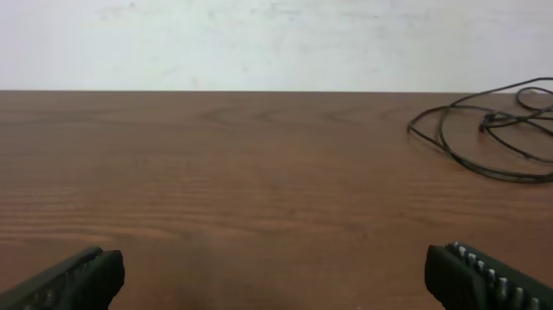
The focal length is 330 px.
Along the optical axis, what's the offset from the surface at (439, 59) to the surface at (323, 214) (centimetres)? -25.6 cm.
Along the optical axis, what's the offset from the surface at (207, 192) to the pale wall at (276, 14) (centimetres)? 16.7 cm.
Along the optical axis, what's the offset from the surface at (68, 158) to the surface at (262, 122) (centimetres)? 10.0 cm.
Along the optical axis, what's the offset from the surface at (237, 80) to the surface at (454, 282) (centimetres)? -50.3 cm.
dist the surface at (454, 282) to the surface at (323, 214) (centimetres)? 26.5 cm.
